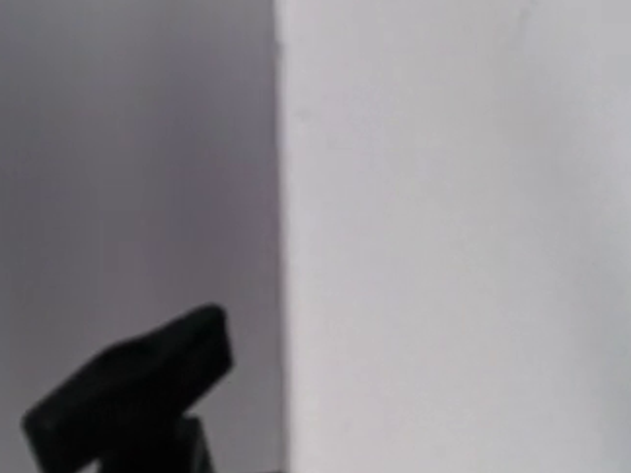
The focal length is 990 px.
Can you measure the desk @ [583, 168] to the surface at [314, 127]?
0.031 meters
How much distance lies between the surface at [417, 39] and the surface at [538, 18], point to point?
0.016 meters
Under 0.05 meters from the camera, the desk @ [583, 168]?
No
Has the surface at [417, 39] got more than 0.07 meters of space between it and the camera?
Yes
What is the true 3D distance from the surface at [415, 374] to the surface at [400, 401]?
0.003 meters
